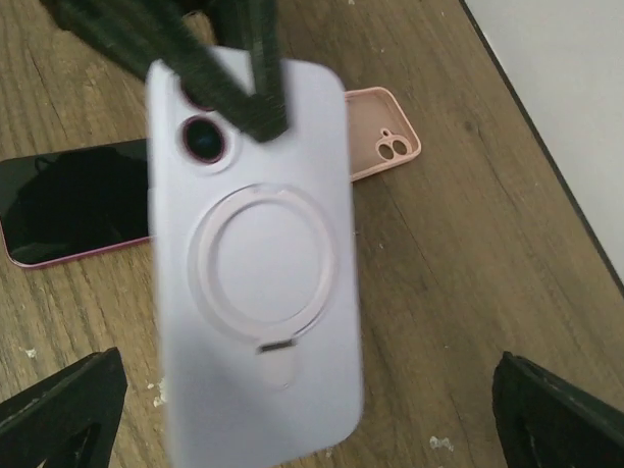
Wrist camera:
Input: i need the depth for the spot at <78, 27>
Roughly is fine. Tell me briefly.
Output: 5in, roughly.
Input: i need the depth for the spot at <525, 334>
Roughly is fine. Tell me briefly.
Output: 14in, roughly.
Input: i need the depth for the spot at <375, 38>
Roughly is fine. Tell me briefly.
Output: 16in, roughly.
Input: i need the depth for the spot at <424, 163>
Roughly is fine. Tell me briefly.
Output: 15in, roughly.
Input: i need the depth for the spot at <594, 90>
Roughly is fine. Tell me briefly.
Output: 17in, roughly.
